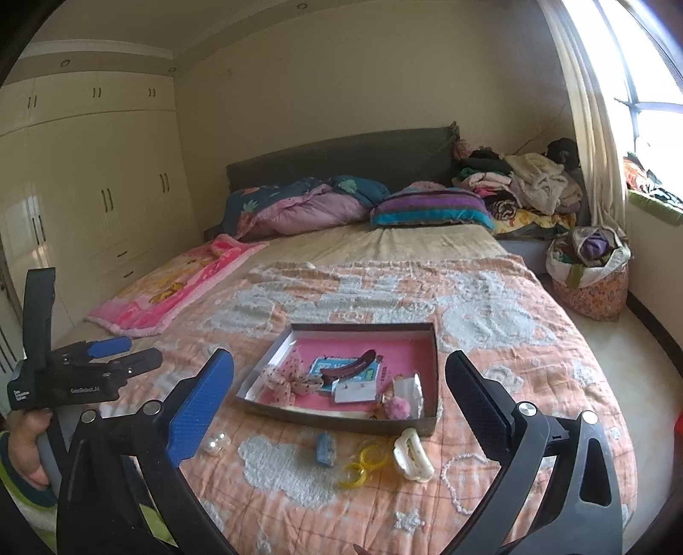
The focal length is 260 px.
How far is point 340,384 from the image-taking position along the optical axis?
0.402 meters

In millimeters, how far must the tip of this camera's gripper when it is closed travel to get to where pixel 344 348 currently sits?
389

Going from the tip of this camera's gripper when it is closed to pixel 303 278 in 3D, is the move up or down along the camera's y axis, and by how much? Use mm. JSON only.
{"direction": "up", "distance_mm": 43}

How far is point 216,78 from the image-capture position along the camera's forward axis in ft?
6.656

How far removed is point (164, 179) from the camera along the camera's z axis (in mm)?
2281

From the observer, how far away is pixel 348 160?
6.683 feet

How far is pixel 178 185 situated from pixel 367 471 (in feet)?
10.534

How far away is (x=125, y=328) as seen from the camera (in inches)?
27.51

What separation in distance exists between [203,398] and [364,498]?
275mm

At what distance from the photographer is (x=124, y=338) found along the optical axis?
0.743 feet

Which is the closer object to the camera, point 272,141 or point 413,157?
point 413,157

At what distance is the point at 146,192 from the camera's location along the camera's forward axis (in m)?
2.057

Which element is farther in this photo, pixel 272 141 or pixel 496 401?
pixel 272 141

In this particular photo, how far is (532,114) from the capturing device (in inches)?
58.80

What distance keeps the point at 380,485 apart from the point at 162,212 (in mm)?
3009

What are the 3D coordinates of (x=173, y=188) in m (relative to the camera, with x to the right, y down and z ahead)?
(-1.889, -1.033, 2.408)

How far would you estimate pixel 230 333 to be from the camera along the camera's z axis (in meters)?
0.618

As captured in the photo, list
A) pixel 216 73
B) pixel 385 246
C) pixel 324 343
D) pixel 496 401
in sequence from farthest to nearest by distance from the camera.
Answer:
pixel 216 73 > pixel 385 246 > pixel 324 343 > pixel 496 401

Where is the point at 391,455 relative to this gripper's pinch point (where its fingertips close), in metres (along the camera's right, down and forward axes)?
(0.066, 0.190, 0.150)

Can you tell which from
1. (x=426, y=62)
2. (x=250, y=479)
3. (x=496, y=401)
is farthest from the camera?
(x=426, y=62)

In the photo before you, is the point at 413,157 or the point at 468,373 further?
the point at 413,157

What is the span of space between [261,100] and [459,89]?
1886 millimetres

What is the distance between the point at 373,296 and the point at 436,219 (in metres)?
0.730

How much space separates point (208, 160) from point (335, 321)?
2756mm

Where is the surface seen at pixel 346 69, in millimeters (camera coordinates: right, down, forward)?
(62, -1939, 1846)

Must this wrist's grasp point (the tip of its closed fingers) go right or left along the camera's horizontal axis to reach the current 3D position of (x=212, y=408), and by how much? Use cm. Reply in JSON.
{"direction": "left", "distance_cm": 5.2}

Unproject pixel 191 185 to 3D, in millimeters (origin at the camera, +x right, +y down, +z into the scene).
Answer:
(-1765, -1130, 2617)
